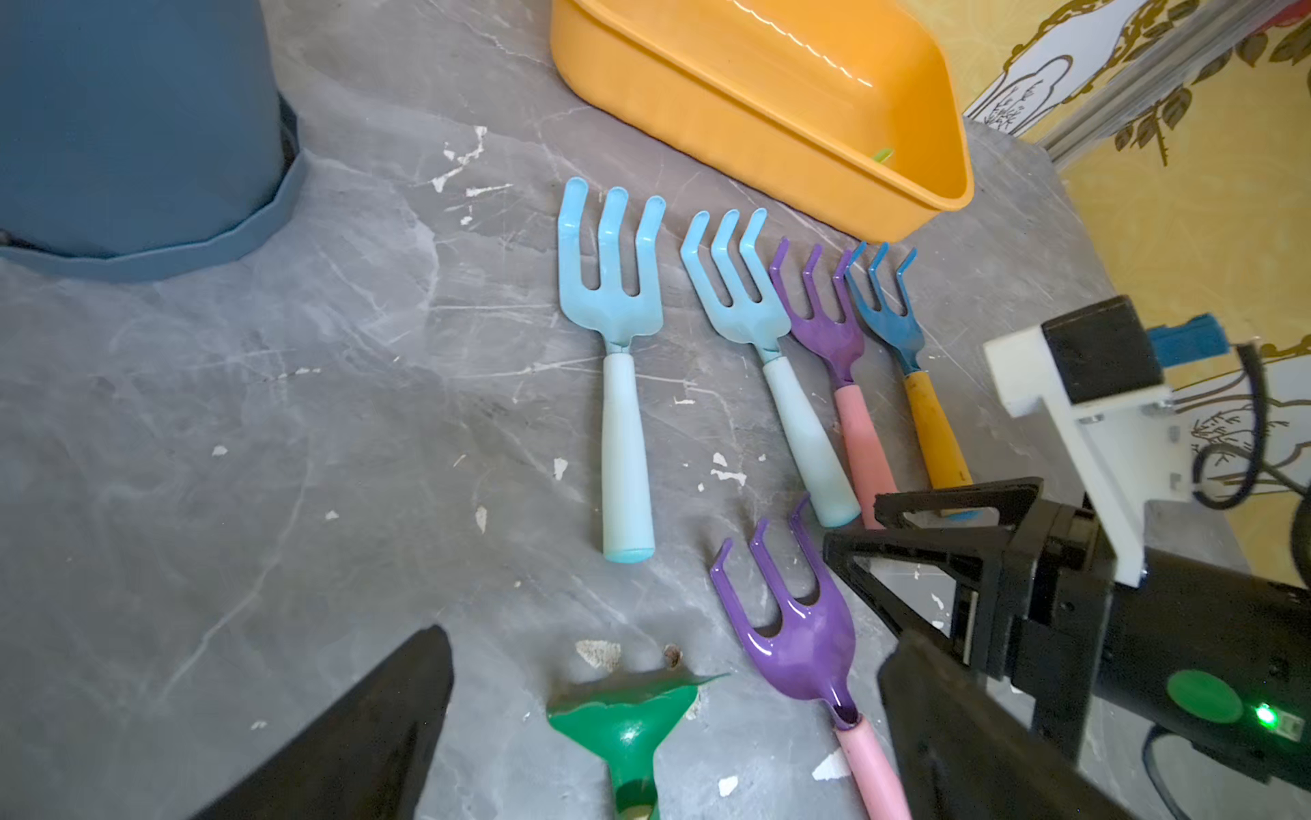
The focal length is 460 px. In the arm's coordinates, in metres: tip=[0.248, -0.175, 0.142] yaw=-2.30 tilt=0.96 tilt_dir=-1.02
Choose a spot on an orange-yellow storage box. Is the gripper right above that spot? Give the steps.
Orange-yellow storage box: at (717, 119)
Going straight down, the gripper lands at: (548, 637)
Gap right in the image ≈ 0.077 m
Gap up in the image ≈ 0.299 m
Image right, in the arm's axes = (cos(yaw), sin(yaw)) = (cos(-2.30), sin(-2.30)) = (-0.666, -0.746)
Image up, in the arm's axes = (-sin(yaw), cos(yaw)) = (0.746, -0.666)
Move = gap right · image right + gap up · image up = 0.077 · (-0.666, -0.746) + 0.299 · (0.746, -0.666) = (0.172, -0.257) m
Goal = tip + move = (0.248, -0.175) + (0.172, -0.257) = (0.420, -0.432) m
Distance to move = √(0.172² + (-0.257)²) = 0.309 m
Lined up (within 0.02 m)? 0.309 ≥ 0.02, so no
